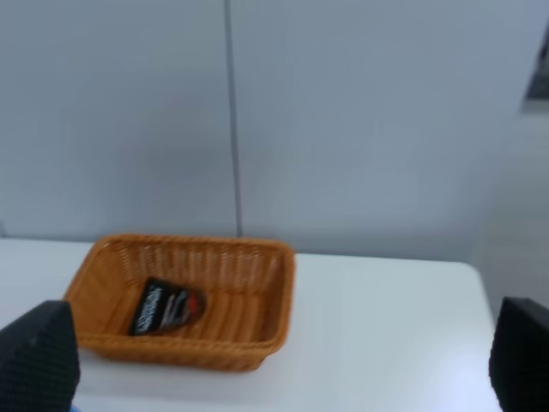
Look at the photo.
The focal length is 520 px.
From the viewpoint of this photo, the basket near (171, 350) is 62 cm away.
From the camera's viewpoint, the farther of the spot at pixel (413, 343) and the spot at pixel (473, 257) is the spot at pixel (473, 257).
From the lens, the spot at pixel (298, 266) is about 85 cm away.
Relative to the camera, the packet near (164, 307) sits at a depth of 66 cm.
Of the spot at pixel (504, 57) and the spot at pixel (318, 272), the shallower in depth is the spot at pixel (504, 57).
